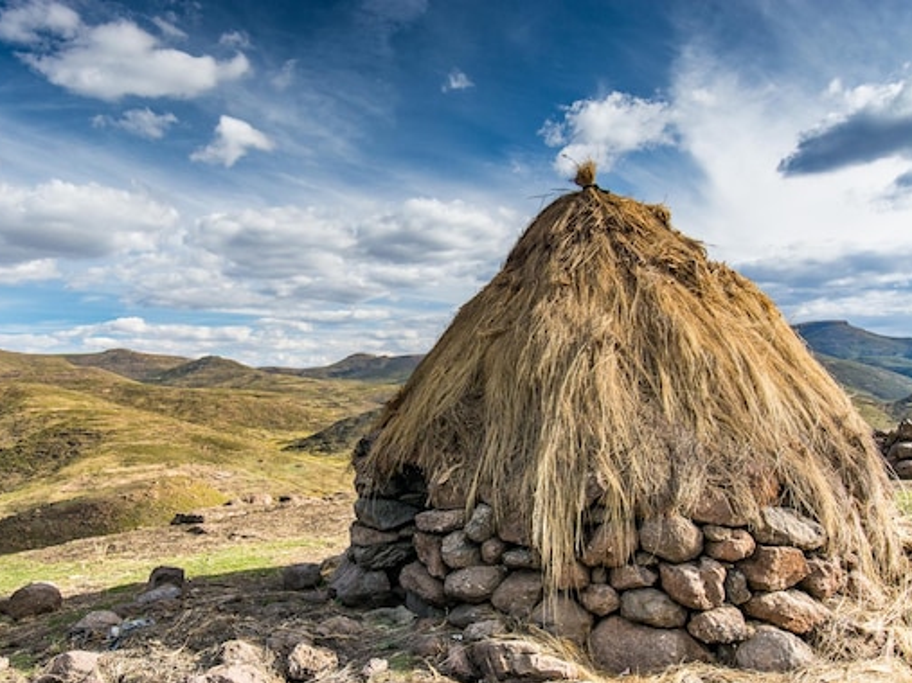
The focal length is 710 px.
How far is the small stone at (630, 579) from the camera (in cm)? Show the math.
Opposite edges: (609, 581), (657, 575)
Physical size ≈ 40.7 cm
Size in pixels = √((657 - 609)² + (581 - 575)²) = 48 px
Depth = focal length × physical size / size in pixels = 710 × 40.7 / 48 = 602.0 cm
